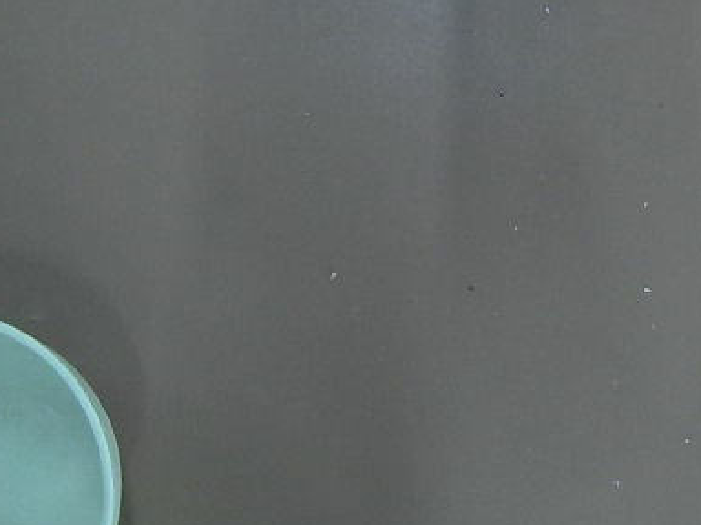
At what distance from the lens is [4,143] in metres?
0.380

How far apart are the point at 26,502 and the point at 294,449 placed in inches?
4.30

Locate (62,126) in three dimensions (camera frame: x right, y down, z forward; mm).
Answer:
(-125, -60, 379)

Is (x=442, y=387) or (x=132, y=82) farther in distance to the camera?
(x=132, y=82)

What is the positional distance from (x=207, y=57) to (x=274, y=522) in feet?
0.661

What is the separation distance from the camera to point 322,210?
0.366 meters

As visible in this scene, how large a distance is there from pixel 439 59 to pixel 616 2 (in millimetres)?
83

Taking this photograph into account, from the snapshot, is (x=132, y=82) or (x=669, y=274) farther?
(x=132, y=82)

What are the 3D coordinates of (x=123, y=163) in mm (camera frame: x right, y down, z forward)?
(-98, -44, 375)

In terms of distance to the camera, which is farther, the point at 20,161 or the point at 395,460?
the point at 20,161

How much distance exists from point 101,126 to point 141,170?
0.027 metres

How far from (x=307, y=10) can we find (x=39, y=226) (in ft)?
0.492

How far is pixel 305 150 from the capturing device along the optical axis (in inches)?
14.54

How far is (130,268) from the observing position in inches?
14.58

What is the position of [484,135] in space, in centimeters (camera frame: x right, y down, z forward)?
(5.9, -5.5, 36.4)

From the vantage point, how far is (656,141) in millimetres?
357

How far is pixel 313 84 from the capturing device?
1.220 ft

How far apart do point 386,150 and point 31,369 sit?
166 millimetres

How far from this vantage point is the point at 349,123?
1.210ft

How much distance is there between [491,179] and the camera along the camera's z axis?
1.186 feet

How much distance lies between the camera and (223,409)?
36.1 cm
